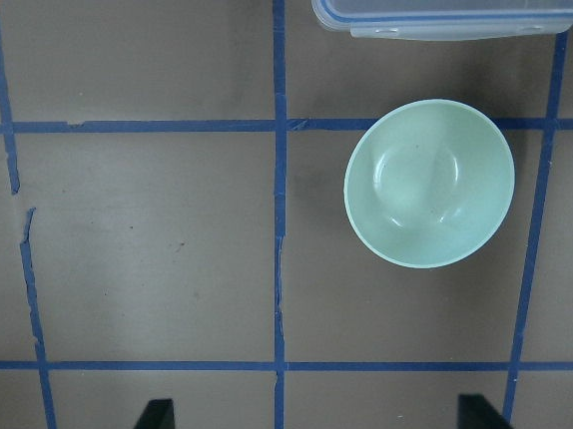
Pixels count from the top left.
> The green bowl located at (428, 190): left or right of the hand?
right
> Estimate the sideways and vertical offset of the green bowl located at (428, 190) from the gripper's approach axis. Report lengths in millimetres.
right: 121; up: 76
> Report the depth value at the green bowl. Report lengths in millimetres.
418
